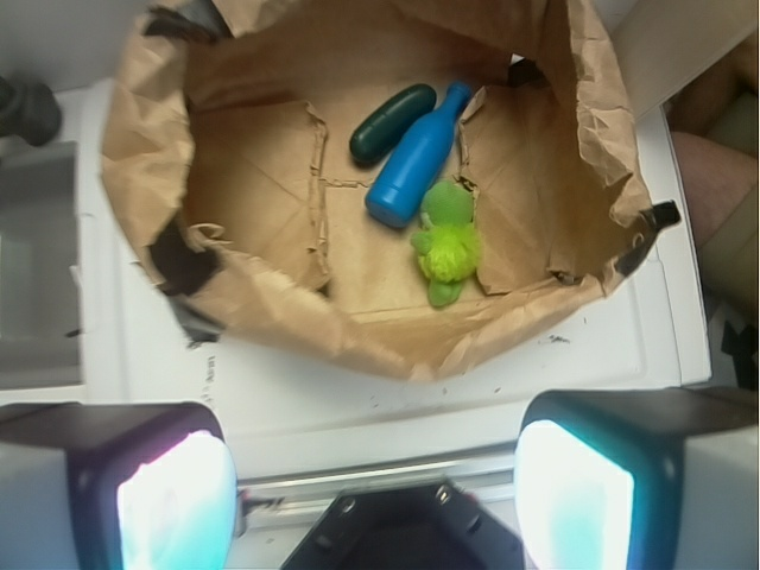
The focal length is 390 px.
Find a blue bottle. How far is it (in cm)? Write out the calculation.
Pixel: (412, 166)
Edges: (402, 140), (442, 165)
Size in pixels = √((442 - 402)² + (165 - 140)²) = 47 px
Real size ≈ 3.1 cm
Distance from the camera = focal length · real size / size in pixels = 390 · 3.1 / 47 = 25.7 cm
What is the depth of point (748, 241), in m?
0.324
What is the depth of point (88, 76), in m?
0.275
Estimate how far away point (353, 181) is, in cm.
27.6
